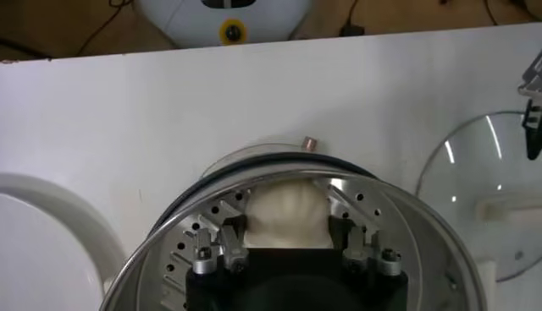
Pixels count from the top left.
Operator: What's the range from the camera to the spot at pixel x=148, y=124 (m)? No need to be exact.
Robot: 0.37 metres
Operator: What distance separates the spot at pixel x=41, y=269 from the camera (m)? No need to be exact.
Robot: 0.37 metres
Operator: what is distance between the spot at pixel x=14, y=95 and the spot at pixel x=230, y=204
(in m) No need to be exact.
Robot: 0.32 metres
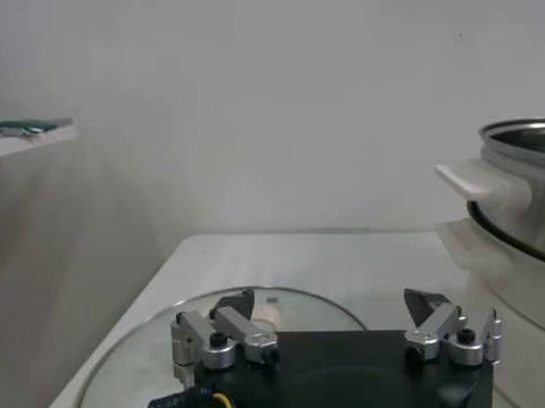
Operator: What's the range from the camera to the spot at pixel x=40, y=264 (m)? No need to be exact.
Robot: 0.75 metres
Operator: What distance separates the spot at pixel x=505, y=132 from the camera (m)? No need to be exact.
Robot: 0.36 metres
Operator: what is distance between the spot at pixel x=40, y=264 and the spot at pixel x=505, y=132
(in m) No need to be exact.
Robot: 0.80 metres
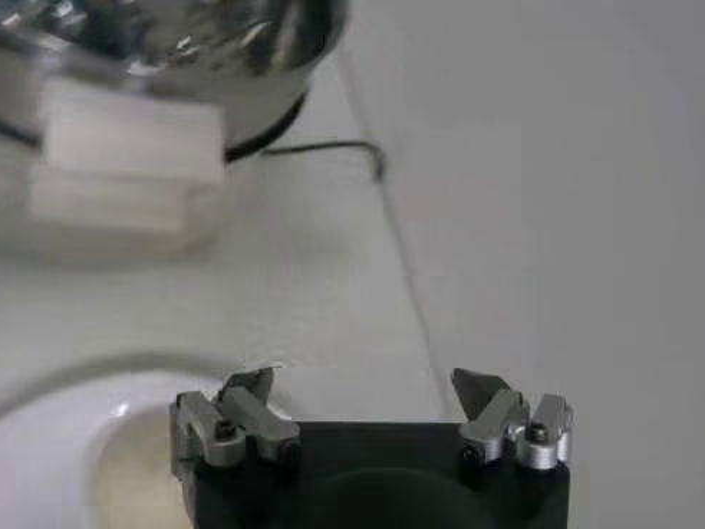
Operator: What's the range from the camera to the spot at pixel x=626, y=329 (m)? No need to be exact.
Robot: 0.37 metres
Operator: What distance separates the spot at pixel x=13, y=437 from the camera (m)? No need to be exact.
Robot: 0.29 metres
Operator: what is distance between the spot at pixel x=422, y=357 and the spot at pixel x=246, y=121
(in m) No need to be exact.
Robot: 0.28 metres
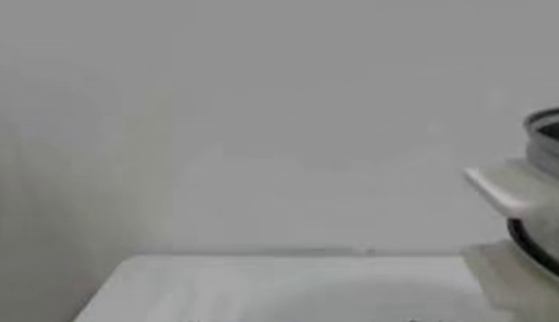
Operator: What's the range from the camera to the spot at pixel x=170, y=170 (m)? No need to be exact.
Robot: 0.66 metres
Operator: What distance separates the spot at pixel x=152, y=137 from the camera (m)? No need to be exact.
Robot: 0.65 metres
Operator: what is distance between the spot at pixel x=205, y=175 and the spot at pixel x=347, y=272
(in m) No need to be exact.
Robot: 0.21 metres
